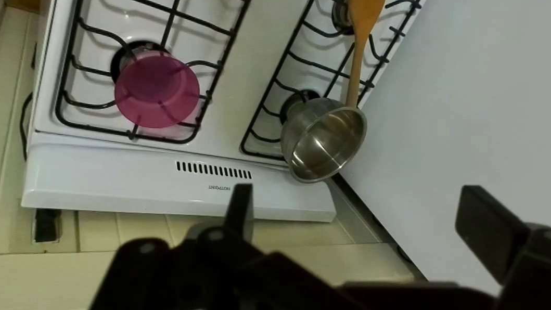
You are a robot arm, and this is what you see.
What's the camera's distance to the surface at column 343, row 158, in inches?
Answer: 30 inches
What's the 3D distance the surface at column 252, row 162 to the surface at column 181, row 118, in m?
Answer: 0.24 meters
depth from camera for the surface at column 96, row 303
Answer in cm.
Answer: 9 centimeters
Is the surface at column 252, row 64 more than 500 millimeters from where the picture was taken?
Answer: yes
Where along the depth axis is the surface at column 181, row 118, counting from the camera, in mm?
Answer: 601 millimeters
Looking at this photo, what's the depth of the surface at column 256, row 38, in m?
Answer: 0.65 meters
